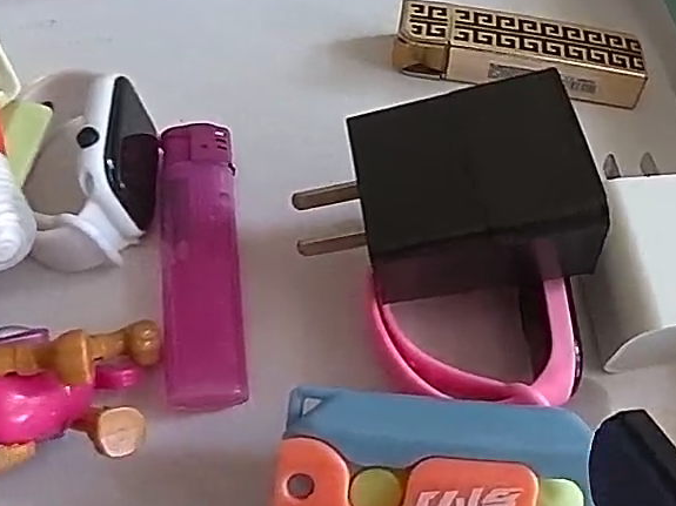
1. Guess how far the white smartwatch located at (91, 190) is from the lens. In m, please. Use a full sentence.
From the lens, the white smartwatch located at (91, 190) is about 0.17 m away.
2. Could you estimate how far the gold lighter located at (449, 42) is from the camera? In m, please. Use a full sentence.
The distance between the lens and the gold lighter located at (449, 42) is 0.21 m.
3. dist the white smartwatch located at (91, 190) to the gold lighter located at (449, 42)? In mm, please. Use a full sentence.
The Euclidean distance from the white smartwatch located at (91, 190) to the gold lighter located at (449, 42) measures 115 mm.
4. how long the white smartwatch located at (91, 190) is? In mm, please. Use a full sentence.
Physically, the white smartwatch located at (91, 190) is about 53 mm in length.
